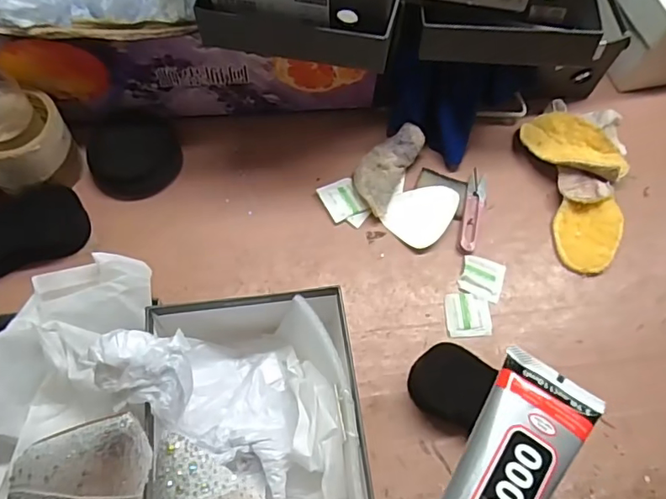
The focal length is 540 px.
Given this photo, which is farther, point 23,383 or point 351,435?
point 23,383

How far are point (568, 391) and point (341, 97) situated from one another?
410mm

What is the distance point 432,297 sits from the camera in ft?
1.760

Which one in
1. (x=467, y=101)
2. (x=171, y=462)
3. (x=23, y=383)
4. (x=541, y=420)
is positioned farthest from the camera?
(x=467, y=101)

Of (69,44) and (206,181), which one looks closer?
(69,44)

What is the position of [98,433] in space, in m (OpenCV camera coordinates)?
(-0.130, 0.102, 0.298)

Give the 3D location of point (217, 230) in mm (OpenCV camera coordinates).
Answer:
(-121, -20, 560)

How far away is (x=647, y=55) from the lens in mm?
616

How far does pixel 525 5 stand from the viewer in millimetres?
472

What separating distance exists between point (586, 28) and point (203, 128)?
0.399 m

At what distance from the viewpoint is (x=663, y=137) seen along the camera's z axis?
63.6 centimetres

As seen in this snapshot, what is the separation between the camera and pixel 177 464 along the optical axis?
0.230m

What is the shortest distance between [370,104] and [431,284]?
0.221 m

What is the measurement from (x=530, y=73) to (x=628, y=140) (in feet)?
0.501

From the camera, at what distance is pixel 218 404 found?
45.4 cm

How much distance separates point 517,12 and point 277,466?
0.435m

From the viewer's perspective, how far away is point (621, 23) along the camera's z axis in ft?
1.947

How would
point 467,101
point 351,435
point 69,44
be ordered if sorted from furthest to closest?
point 467,101
point 69,44
point 351,435

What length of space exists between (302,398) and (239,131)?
323 mm

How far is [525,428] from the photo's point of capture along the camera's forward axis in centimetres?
27.6

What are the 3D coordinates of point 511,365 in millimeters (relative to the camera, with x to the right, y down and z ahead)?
(100, 64, 299)

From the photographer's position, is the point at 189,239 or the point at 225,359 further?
the point at 189,239

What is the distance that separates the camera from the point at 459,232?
56.7cm
